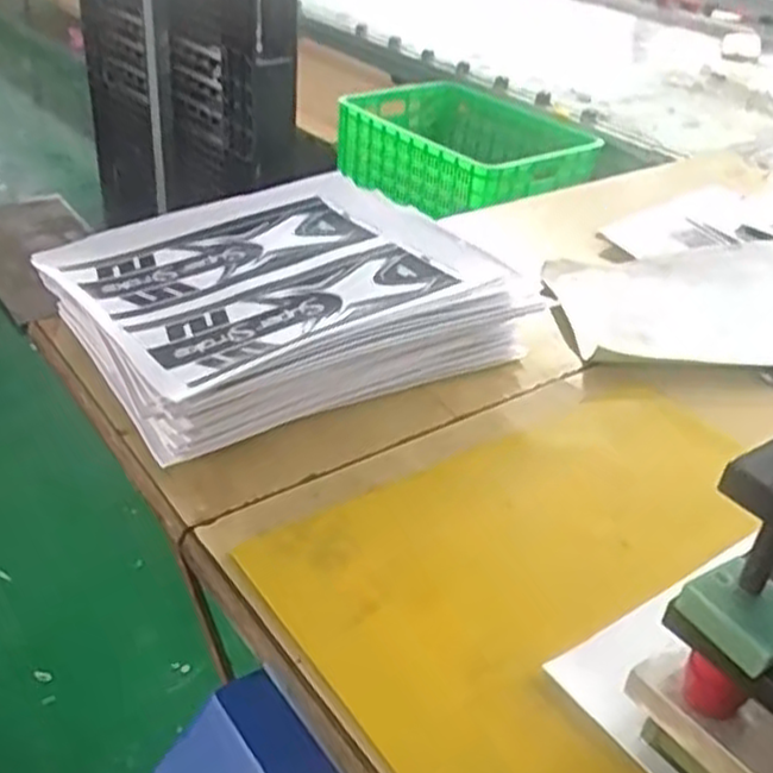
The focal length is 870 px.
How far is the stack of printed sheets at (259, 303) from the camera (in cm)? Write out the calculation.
Opposite edges: (119, 402), (530, 276)
Actual size ~ 36.5 cm
Size in pixels = sqrt((530 - 119)**2 + (402 - 276)**2) = 430 px
Depth = focal length * actual size / size in pixels = 870 * 36.5 / 430 = 73.8 cm
